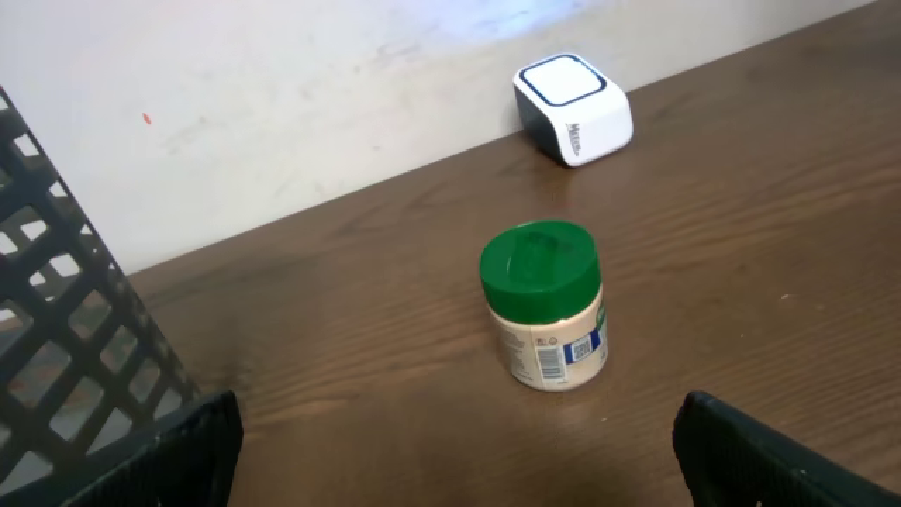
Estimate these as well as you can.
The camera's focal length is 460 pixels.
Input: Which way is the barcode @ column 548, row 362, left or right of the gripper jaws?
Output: Right.
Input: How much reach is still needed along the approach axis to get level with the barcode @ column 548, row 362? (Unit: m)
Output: 0.136 metres.
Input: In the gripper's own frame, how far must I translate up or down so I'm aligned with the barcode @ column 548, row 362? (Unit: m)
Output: Down by 0.098 metres.
